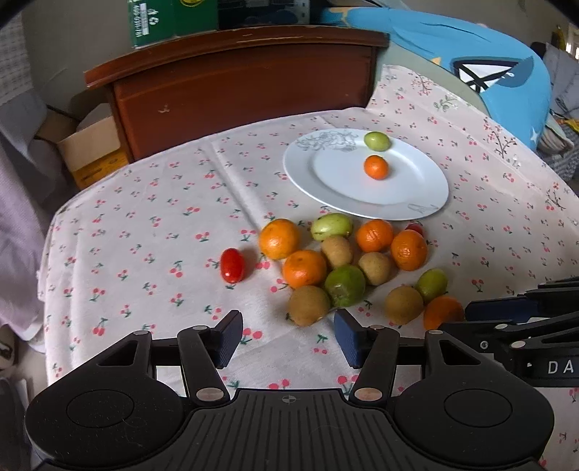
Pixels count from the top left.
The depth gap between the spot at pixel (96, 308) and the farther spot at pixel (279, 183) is 11.1 cm.
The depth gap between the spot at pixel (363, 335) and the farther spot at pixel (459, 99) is 20.4 cm.
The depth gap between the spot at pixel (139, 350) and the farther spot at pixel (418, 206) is 18.2 cm.
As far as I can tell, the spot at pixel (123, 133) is 30.9 cm from the camera.
